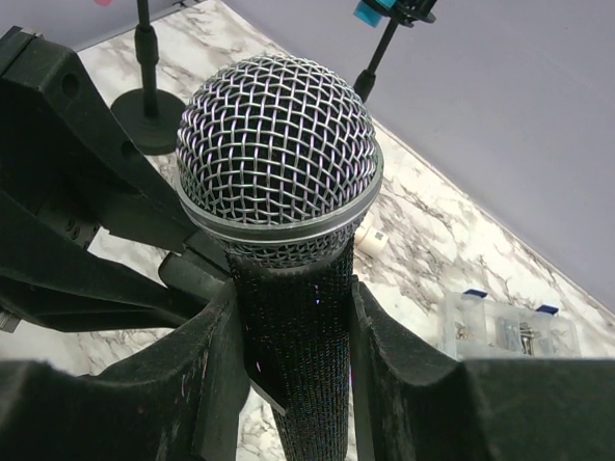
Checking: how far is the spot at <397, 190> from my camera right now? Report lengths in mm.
Its depth is about 639 mm.

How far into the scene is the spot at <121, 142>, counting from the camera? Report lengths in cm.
Estimated at 15.9 cm.

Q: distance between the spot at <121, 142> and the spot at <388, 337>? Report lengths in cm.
roughly 12.7 cm

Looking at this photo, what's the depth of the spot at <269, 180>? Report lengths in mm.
Around 86 mm.

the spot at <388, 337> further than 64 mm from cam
yep

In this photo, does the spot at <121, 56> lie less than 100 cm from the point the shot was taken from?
yep

